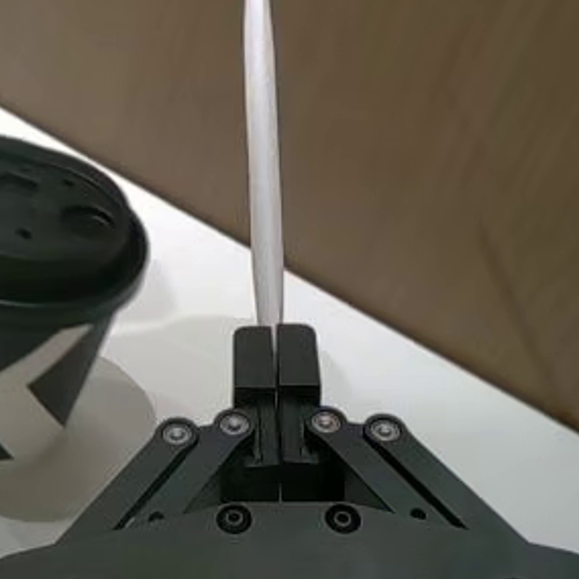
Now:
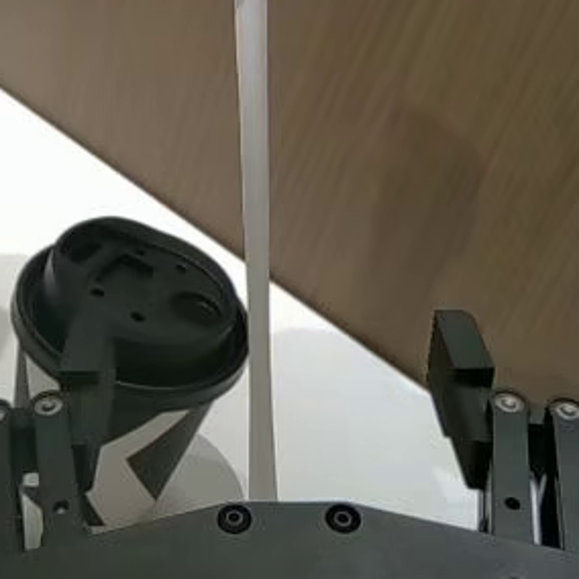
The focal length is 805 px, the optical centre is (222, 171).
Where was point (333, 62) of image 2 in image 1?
out of view
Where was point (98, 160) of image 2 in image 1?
out of view
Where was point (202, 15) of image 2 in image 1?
out of view
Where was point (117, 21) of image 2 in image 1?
out of view
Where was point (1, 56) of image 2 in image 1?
out of view
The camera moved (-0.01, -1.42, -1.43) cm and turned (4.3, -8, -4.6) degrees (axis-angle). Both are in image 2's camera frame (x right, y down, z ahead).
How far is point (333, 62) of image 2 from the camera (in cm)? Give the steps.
Match in image 1: out of view, so can't triangulate
Depth ≈ 46.2 cm
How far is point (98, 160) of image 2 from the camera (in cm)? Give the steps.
Match in image 1: out of view, so can't triangulate
Depth ≈ 59.6 cm
